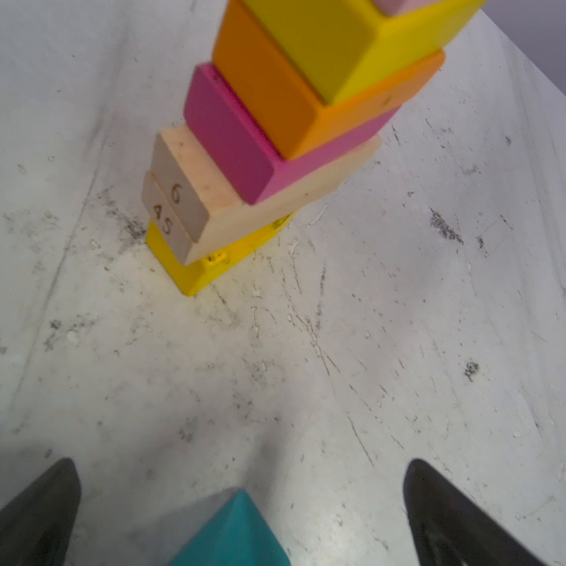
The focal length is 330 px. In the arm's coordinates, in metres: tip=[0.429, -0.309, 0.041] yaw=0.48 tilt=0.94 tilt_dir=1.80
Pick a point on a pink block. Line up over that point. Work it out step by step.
Pink block: pixel (222, 124)
Where the gripper would land: (220, 478)
Error right in the picture ≈ -0.021 m
Error up in the picture ≈ 0.070 m
Picture right, in the arm's axes = (cos(yaw), sin(yaw)) = (cos(0.48), sin(0.48)) = (0.887, 0.462)
Picture up, in the arm's axes = (-sin(yaw), cos(yaw)) = (-0.462, 0.887)
Move = error right · picture right + error up · picture up = -0.021 · (0.887, 0.462) + 0.070 · (-0.462, 0.887) = (-0.051, 0.052) m
Goal = tip + move = (0.429, -0.309) + (-0.051, 0.052) = (0.378, -0.257) m
Length of the move = √((-0.051)² + 0.052²) = 0.073 m
Lined up before the move (within 0.02 m)? 0.073 ≥ 0.02, so no
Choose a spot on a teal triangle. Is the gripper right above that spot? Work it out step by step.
Teal triangle: pixel (235, 556)
Where the gripper would land: (220, 478)
Error right in the picture ≈ 0.002 m
Error up in the picture ≈ -0.018 m
Picture right, in the arm's axes = (cos(yaw), sin(yaw)) = (cos(0.48), sin(0.48)) = (0.887, 0.462)
Picture up, in the arm's axes = (-sin(yaw), cos(yaw)) = (-0.462, 0.887)
Move = error right · picture right + error up · picture up = 0.002 · (0.887, 0.462) + (-0.018) · (-0.462, 0.887) = (0.010, -0.015) m
Goal = tip + move = (0.429, -0.309) + (0.010, -0.015) = (0.439, -0.324) m
Length of the move = √(0.010² + (-0.015)²) = 0.018 m
Lined up (within 0.02 m)? 0.018 < 0.02, so yes
